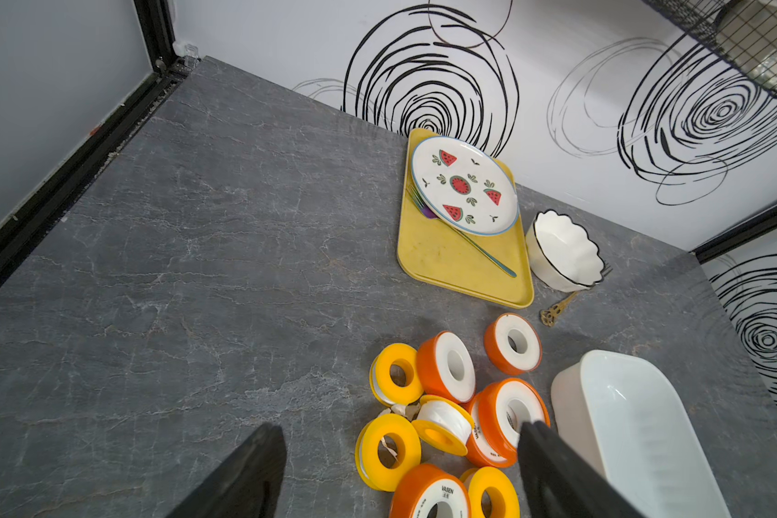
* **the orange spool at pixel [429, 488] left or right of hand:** right
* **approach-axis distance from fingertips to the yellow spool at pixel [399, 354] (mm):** 191
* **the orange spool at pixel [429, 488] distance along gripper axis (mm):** 88
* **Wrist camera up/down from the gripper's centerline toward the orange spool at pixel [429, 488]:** down
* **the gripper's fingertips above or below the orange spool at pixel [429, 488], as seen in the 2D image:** above
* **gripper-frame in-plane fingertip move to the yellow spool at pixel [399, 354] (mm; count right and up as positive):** (-1, -146)
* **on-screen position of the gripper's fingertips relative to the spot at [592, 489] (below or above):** above
